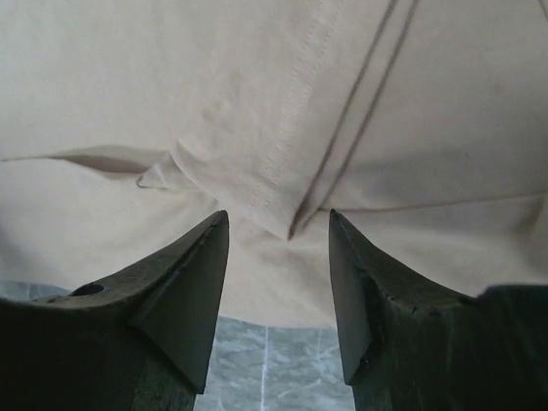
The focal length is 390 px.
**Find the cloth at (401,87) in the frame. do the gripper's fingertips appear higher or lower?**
lower

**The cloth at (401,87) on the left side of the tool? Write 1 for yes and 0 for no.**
0

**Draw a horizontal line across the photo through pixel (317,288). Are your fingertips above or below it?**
above

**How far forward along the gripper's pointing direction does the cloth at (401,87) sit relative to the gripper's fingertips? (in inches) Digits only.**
1.6

